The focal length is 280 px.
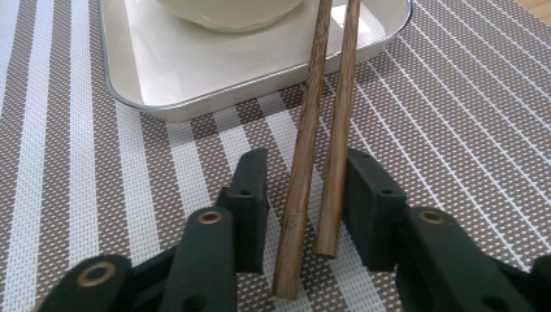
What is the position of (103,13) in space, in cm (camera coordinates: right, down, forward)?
(-9.2, -7.6, 14.9)

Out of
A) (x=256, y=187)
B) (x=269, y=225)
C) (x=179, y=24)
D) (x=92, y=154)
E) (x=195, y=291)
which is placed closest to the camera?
(x=195, y=291)

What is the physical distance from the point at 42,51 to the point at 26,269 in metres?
0.128

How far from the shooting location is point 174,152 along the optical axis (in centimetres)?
12.6

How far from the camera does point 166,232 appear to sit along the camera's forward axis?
0.357 ft

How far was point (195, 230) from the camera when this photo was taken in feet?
0.212

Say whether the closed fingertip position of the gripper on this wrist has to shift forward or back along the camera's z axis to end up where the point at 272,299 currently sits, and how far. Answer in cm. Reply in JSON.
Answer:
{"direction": "back", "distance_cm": 1.8}

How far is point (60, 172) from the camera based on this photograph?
12.4cm

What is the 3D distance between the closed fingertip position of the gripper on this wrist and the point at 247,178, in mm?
37

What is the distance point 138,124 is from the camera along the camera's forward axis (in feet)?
0.443

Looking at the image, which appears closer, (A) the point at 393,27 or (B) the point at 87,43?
(A) the point at 393,27

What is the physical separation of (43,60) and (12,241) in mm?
106

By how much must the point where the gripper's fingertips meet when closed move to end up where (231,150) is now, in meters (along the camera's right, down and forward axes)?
(-0.029, -0.010, 0.012)

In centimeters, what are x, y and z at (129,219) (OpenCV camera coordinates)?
(-5.9, 2.5, 11.2)

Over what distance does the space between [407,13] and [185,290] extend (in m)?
0.149

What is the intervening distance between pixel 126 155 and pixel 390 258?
0.375 feet

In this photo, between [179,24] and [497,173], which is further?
[179,24]

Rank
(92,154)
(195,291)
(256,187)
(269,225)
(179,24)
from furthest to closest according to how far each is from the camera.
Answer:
(179,24) → (92,154) → (269,225) → (256,187) → (195,291)

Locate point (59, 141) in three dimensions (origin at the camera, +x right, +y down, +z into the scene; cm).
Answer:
(-10.3, -0.7, 13.3)

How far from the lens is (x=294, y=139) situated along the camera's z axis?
126mm

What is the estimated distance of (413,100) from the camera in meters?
0.134

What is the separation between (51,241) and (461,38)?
21.7cm

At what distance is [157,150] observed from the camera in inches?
5.02

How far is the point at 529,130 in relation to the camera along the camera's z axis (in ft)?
0.402

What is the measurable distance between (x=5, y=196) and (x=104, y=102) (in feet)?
0.190

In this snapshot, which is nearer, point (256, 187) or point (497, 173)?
point (256, 187)

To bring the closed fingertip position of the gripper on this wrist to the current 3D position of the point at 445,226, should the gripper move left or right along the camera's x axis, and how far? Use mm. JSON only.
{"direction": "right", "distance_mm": 29}
